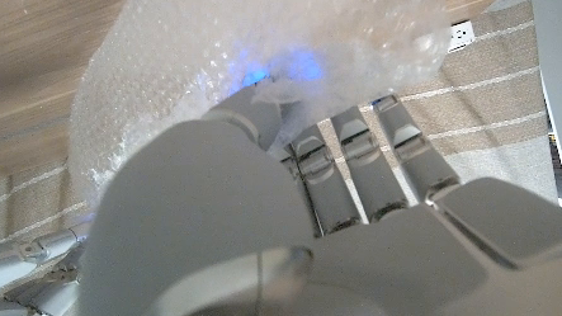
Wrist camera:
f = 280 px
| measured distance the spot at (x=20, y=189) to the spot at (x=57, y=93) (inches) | 24 |
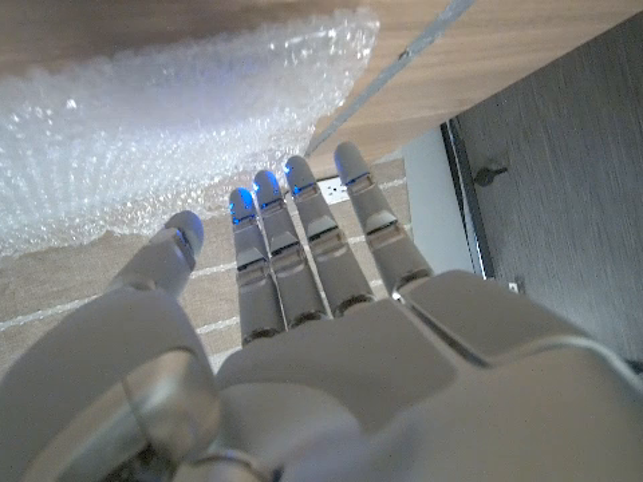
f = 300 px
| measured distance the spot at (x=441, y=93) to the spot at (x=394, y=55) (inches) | 5 |
